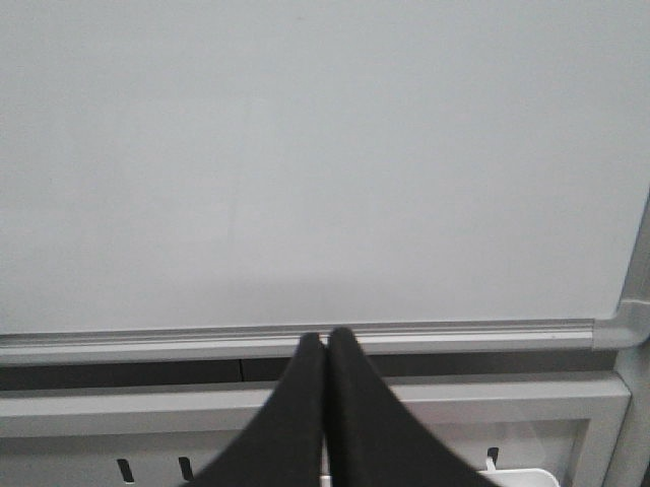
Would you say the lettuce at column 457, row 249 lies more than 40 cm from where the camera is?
no lettuce visible

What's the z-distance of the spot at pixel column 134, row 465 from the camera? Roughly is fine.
33 cm

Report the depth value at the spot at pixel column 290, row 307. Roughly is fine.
26 cm

